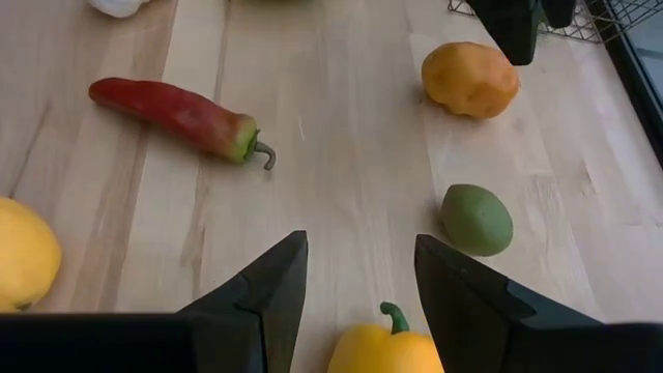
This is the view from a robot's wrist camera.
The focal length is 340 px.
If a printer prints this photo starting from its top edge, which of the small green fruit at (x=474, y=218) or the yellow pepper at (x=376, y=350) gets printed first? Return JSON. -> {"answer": "the small green fruit"}
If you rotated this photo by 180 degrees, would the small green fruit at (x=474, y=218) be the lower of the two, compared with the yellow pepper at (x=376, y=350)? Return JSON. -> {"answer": "yes"}
